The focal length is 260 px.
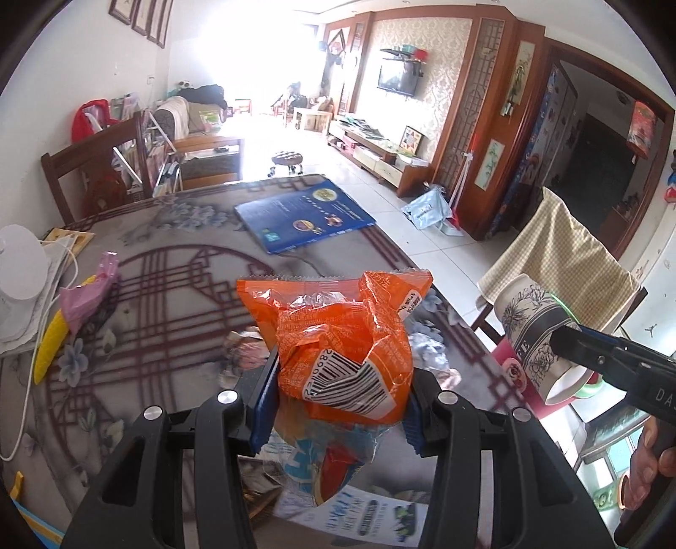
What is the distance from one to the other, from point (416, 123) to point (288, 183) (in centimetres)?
260.6

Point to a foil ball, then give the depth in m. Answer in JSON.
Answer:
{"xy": [427, 351], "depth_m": 0.287}

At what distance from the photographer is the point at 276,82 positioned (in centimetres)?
379.0

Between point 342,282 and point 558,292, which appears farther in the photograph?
point 558,292

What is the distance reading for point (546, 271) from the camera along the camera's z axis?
1.841ft

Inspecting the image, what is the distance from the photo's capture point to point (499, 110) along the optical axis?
154.1 cm

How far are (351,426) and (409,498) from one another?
0.217m

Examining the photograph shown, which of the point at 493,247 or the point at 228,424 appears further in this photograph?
the point at 493,247

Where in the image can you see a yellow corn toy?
(55, 334)

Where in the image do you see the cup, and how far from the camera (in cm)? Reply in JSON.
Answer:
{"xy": [535, 330], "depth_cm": 13.6}

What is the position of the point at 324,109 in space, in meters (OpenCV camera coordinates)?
(-0.253, -3.113, 3.855)

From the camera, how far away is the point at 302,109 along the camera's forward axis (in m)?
3.769

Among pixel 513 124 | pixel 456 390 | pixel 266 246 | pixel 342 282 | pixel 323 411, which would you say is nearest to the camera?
pixel 323 411

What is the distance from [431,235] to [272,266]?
1.956 metres

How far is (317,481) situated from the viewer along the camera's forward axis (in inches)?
3.77

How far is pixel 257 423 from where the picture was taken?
69 millimetres

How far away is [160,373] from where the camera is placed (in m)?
0.248

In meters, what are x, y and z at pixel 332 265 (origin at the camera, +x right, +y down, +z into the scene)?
(-0.010, -0.033, 0.438)

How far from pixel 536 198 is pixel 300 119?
3885 millimetres

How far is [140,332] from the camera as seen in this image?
27.6cm

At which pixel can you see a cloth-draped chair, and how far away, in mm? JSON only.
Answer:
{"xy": [558, 262], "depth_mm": 535}

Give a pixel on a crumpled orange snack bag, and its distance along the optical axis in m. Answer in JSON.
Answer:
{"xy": [342, 338], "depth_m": 0.095}
